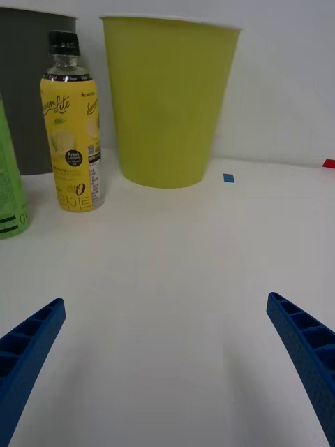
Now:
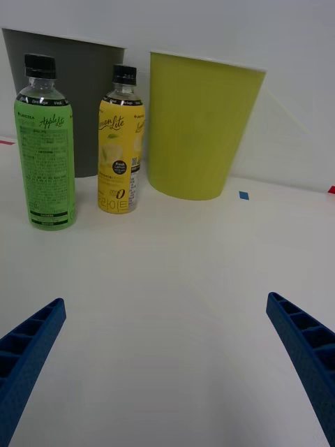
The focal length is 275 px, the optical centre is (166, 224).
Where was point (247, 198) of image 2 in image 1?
[232, 180]
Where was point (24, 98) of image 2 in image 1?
out of view
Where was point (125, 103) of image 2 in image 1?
[69, 79]
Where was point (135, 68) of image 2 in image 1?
[75, 35]
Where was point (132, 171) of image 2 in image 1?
[90, 161]
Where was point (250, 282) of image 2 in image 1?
[234, 282]
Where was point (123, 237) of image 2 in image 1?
[86, 240]
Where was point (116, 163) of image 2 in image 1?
[68, 153]
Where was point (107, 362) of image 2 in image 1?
[47, 412]
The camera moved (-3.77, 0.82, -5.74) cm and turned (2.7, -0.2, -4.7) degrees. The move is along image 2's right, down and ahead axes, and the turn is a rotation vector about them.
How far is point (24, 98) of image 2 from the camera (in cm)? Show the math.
Same point in image 1: out of view, so can't triangulate
Depth ≈ 28.9 cm
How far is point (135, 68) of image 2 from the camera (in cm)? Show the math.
Same point in image 1: (75, 35)
Lens distortion: small
Corrected for the turn = (75, 35) rotated by (-2.7, 0.2, 4.7) degrees = (94, 47)
Disparity in x = 94 - 135 = -41 px
Pixels from centre = 94 - 166 = -72 px
Depth = (focal length · move right - pixels from centre · move ahead) / disparity = (275 · (-3.77) - (-72) · (-5.74)) / (-41) = (-1036.75 - 413.28) / (-41) = -1450.03 / (-41) = 35.4 cm
